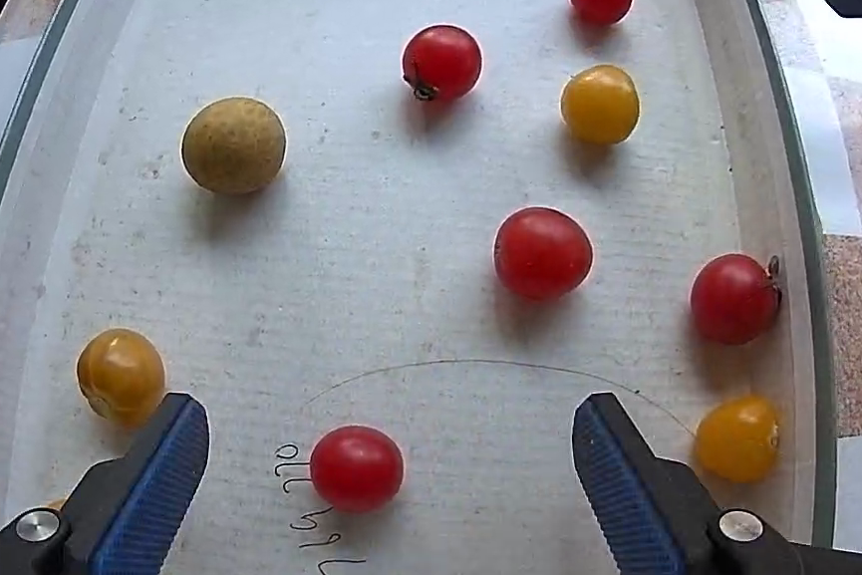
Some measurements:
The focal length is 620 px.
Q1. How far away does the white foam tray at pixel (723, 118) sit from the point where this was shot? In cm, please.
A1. approx. 17.1 centimeters

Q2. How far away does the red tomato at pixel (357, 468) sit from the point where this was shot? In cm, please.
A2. approx. 12.4 centimeters

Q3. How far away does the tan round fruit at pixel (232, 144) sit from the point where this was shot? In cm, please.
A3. approx. 14.7 centimeters

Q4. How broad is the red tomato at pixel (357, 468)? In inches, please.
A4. approx. 0.8 inches

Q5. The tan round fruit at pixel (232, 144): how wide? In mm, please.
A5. approx. 27 millimeters

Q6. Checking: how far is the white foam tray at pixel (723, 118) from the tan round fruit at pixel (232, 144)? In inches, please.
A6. approx. 5.8 inches

